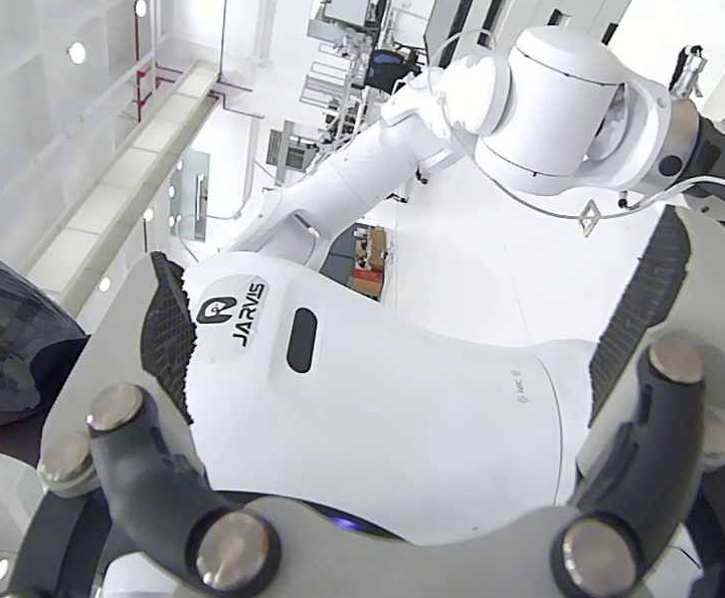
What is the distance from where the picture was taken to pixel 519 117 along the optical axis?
0.29 m

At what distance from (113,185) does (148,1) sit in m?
2.11

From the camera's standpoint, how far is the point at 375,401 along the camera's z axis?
0.44 meters

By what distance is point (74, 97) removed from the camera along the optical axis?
15.780 feet

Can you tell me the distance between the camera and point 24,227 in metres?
4.71

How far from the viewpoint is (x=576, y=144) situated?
0.29 metres

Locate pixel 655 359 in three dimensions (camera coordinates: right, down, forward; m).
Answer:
(0.044, 0.010, 0.071)

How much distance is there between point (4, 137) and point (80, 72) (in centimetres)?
103.1

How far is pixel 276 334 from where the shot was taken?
434mm

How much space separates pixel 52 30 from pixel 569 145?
214.44 inches

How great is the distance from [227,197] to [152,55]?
1824 millimetres

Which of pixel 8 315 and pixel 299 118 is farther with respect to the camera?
pixel 299 118

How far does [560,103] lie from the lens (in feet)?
0.91

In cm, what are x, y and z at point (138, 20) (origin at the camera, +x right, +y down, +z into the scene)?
(-256.4, -308.9, 526.2)

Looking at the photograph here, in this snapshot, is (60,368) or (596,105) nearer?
(596,105)

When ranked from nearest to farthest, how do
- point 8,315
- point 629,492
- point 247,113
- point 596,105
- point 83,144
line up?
point 629,492 → point 596,105 → point 8,315 → point 83,144 → point 247,113

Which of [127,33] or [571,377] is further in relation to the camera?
[127,33]

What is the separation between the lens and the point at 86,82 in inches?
192.34

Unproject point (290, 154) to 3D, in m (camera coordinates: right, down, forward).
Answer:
(-0.947, -1.727, 5.794)

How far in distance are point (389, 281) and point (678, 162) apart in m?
4.26

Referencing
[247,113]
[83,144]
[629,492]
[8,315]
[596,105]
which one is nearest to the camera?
[629,492]

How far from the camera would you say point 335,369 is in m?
0.44

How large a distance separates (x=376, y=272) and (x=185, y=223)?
9.893 ft
